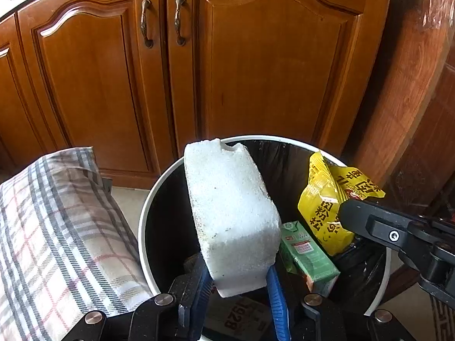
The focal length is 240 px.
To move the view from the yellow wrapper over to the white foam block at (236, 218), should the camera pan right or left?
Left

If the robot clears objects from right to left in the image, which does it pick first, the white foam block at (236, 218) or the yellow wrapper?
The yellow wrapper

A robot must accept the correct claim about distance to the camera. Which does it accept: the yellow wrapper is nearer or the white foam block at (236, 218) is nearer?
The white foam block is nearer

